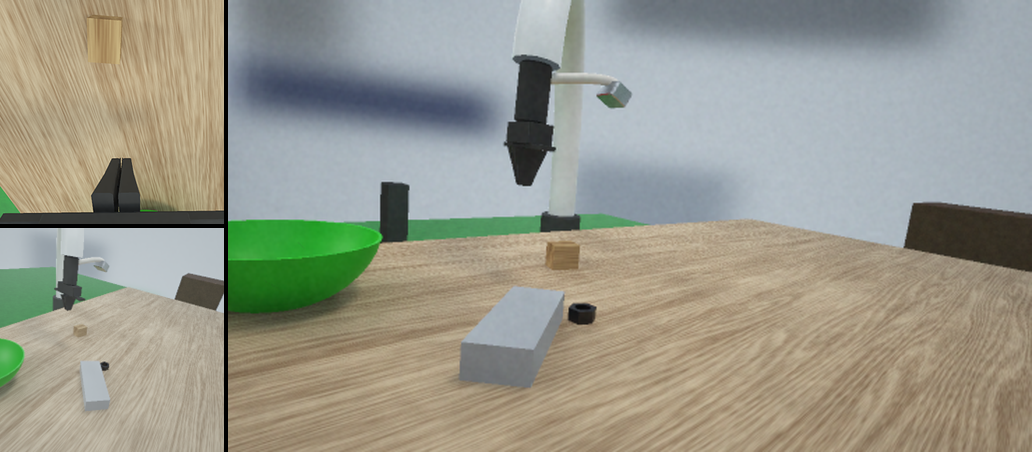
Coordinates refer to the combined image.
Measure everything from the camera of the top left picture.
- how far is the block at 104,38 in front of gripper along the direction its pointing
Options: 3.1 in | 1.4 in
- 3.1 in
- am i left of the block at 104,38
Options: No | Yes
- No
